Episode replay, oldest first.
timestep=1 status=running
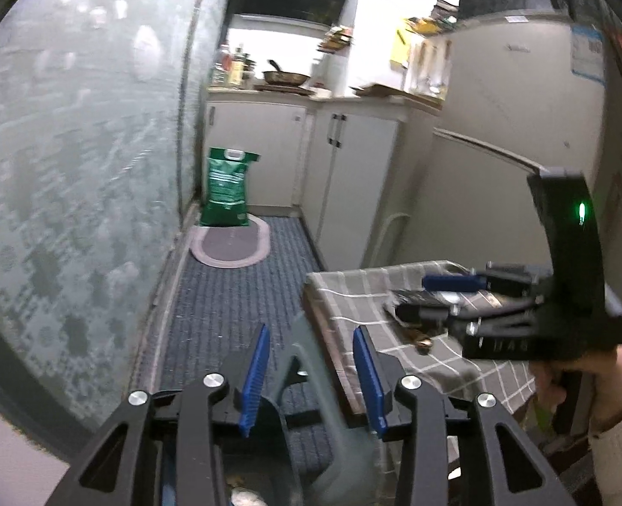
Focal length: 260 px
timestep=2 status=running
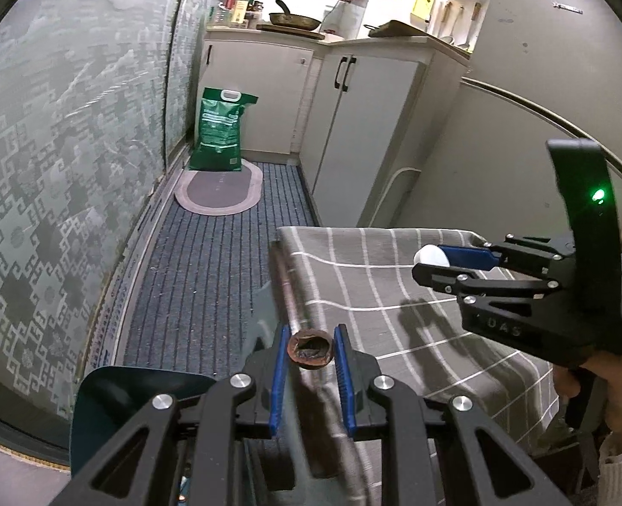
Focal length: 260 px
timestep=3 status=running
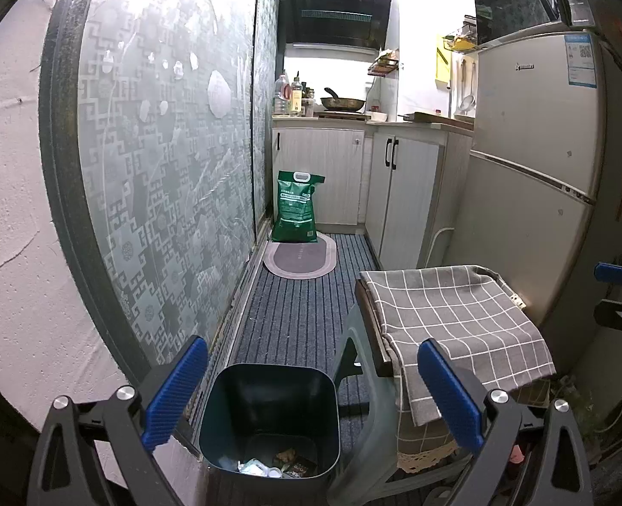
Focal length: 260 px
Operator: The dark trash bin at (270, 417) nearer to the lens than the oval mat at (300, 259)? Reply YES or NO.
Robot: YES
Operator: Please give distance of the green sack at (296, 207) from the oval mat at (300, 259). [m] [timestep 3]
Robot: 0.32
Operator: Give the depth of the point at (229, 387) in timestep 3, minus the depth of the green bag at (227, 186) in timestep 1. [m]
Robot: -0.85
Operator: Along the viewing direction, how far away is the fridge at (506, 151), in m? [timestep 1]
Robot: 0.33
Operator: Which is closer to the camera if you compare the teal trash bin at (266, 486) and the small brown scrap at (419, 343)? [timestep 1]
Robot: small brown scrap
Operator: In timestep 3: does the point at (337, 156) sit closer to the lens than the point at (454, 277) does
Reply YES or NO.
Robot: NO
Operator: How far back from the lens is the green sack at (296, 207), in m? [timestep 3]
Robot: 1.51
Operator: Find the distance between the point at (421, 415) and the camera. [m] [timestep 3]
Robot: 0.22
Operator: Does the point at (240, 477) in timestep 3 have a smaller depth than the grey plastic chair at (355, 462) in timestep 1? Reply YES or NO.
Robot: NO
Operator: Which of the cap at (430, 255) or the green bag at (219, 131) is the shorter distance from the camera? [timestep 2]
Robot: cap
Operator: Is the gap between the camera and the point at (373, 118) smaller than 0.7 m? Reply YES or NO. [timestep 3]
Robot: NO
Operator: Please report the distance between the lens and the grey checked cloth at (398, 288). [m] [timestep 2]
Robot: 0.22
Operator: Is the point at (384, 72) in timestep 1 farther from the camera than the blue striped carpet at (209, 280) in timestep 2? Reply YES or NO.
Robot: YES
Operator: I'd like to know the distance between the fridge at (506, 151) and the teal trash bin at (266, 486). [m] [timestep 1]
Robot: 0.80
